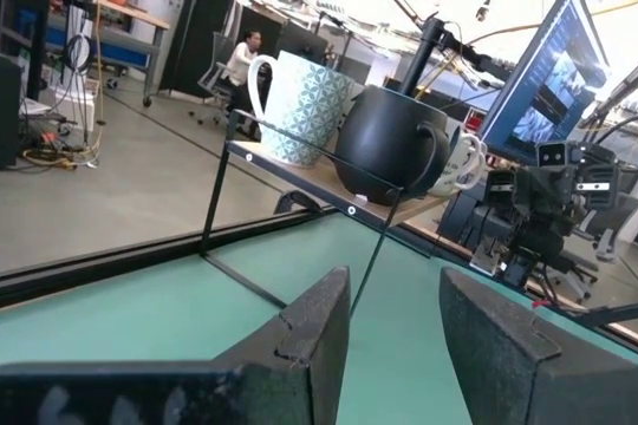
Straight-line range from the fingertips to the mug at column 308, row 92: 0.31 m.
The handle at column 424, row 129 is located 0.27 m from the end effector's fingertips.
